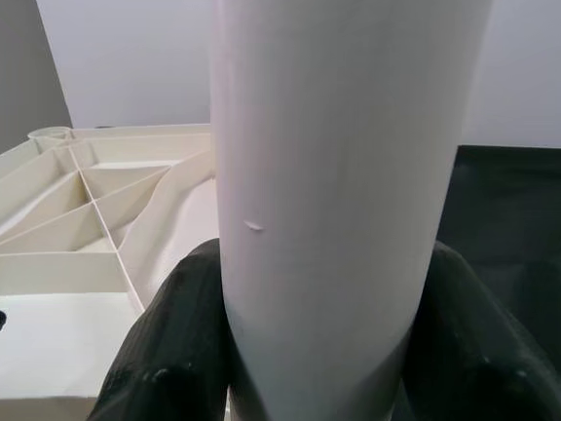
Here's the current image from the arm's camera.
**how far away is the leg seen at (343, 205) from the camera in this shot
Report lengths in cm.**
5.2 centimeters or so.

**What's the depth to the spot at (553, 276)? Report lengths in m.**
Its depth is about 0.276 meters.

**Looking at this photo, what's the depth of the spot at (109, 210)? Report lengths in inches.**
About 13.4 inches.

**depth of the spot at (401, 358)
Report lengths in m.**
Roughly 0.069 meters from the viewpoint.

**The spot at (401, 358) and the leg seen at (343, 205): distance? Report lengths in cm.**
Around 3.4 centimeters, point to point.

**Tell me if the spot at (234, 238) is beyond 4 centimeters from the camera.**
yes

